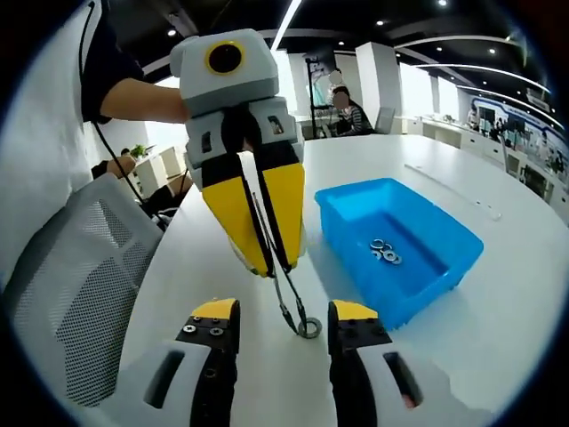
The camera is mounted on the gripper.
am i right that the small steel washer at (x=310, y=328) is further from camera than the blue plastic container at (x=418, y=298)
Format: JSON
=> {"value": true}
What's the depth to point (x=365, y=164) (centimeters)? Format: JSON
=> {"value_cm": 44.3}
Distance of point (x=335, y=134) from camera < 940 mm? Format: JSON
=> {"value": false}
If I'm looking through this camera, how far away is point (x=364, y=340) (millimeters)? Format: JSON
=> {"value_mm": 65}
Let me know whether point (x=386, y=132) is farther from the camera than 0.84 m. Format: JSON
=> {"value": true}
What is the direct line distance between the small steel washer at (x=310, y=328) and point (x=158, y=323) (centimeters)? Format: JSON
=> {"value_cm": 15.2}
